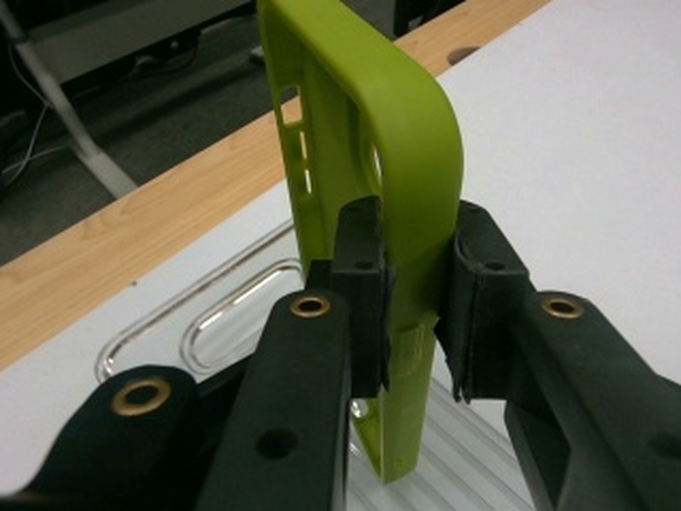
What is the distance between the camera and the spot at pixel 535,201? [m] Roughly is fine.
0.27 meters.
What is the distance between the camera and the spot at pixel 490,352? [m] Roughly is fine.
0.09 meters.
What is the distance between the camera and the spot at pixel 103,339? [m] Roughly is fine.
0.24 meters.
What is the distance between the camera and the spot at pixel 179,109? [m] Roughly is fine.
1.66 meters.
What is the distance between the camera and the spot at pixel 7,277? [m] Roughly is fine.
0.30 meters.
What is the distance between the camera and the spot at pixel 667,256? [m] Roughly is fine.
0.23 meters.
